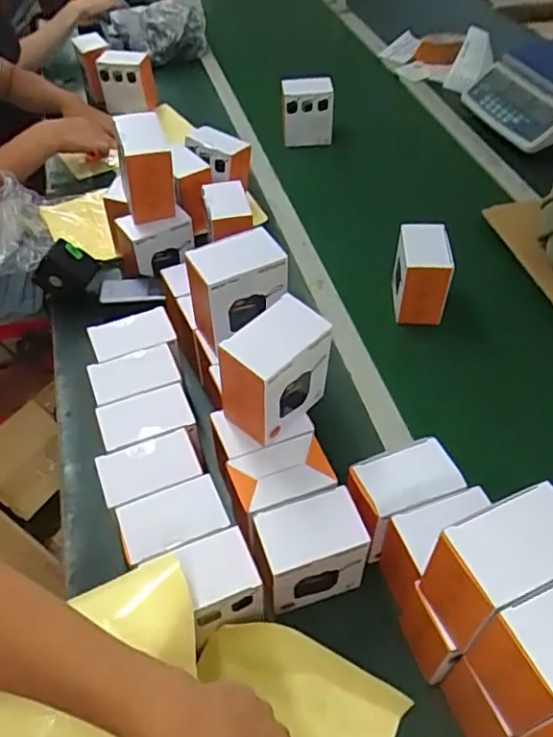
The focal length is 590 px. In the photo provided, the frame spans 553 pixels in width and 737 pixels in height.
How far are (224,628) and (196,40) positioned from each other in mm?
1280

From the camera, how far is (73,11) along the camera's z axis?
1.383 meters

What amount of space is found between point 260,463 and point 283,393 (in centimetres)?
8.6

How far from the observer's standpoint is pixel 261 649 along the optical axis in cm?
55.8

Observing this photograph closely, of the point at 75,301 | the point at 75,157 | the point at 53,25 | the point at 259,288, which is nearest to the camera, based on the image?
the point at 259,288

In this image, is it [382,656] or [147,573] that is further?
[382,656]

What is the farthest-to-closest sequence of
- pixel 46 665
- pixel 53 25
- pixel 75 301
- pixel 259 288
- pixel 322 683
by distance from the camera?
pixel 53 25, pixel 75 301, pixel 259 288, pixel 322 683, pixel 46 665

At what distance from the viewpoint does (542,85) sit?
101.5cm

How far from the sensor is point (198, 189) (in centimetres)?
98.6

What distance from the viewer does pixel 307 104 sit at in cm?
111.8

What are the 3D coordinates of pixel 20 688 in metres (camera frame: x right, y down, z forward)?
(-0.163, 0.203, 0.374)

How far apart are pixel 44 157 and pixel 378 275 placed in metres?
0.708

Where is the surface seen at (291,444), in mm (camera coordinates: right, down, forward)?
(16, 81, 623)

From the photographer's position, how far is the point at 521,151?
109.5 cm

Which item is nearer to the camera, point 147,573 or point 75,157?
point 147,573

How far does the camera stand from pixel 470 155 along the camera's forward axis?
1014 mm

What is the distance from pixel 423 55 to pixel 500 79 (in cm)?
28.3

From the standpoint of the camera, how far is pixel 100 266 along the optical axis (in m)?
0.938

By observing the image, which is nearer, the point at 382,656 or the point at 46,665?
the point at 46,665

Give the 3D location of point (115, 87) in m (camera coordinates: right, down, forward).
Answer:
(-0.338, -0.591, 1.239)

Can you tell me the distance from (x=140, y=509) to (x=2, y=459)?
750 mm

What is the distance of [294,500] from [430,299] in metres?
0.396

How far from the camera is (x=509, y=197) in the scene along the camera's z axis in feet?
3.369
